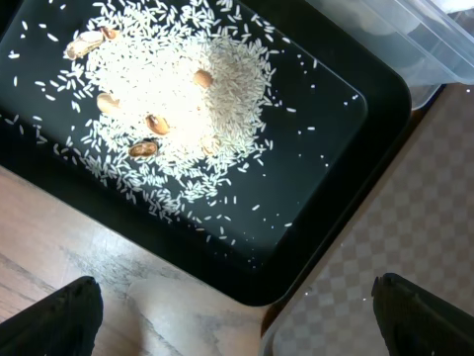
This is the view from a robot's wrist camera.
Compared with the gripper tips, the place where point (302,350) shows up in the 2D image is lower.
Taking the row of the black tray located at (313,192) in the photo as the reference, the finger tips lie below it.
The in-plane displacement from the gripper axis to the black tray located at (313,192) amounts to 6 centimeters to the right and 5 centimeters down.
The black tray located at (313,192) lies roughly 17 centimeters from the fingertips.
